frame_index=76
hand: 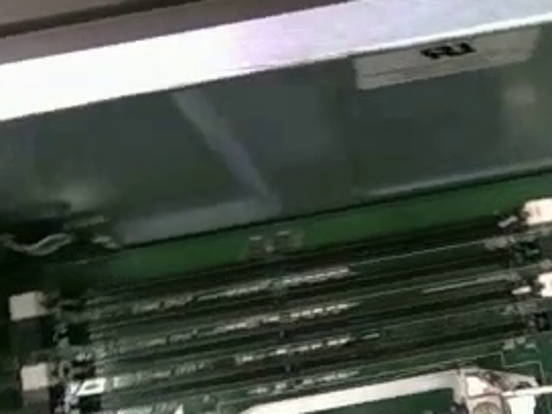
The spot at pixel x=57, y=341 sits 0.236 metres from the camera.
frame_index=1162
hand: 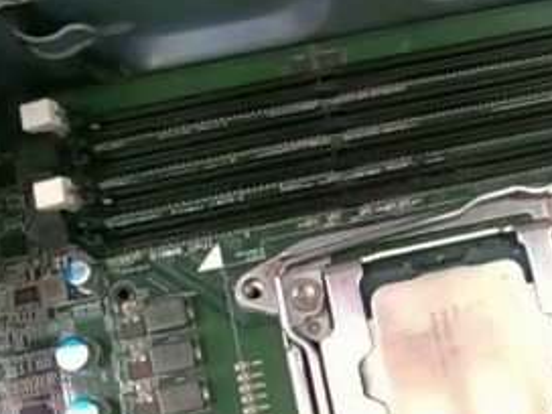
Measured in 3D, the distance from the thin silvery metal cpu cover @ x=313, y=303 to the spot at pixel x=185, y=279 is 0.034 metres.
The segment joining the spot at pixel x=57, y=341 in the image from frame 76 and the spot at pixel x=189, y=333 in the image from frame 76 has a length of 0.037 metres.
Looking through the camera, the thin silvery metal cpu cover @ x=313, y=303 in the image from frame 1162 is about 0.196 metres away.
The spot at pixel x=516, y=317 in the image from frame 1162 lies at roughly 0.189 metres from the camera.
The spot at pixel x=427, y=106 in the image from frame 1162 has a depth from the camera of 0.209 metres.
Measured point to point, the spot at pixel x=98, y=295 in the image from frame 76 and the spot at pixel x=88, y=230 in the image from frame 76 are 0.024 metres apart.
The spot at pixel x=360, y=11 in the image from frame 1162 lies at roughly 0.213 metres from the camera.
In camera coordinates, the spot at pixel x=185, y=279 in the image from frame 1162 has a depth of 0.207 metres.
